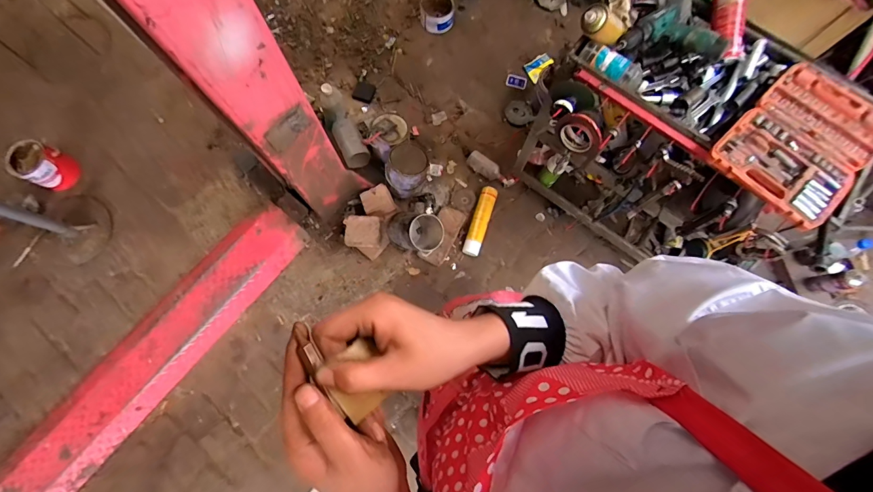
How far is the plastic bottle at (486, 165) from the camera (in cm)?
160.7
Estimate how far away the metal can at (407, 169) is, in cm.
148.5
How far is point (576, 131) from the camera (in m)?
0.915
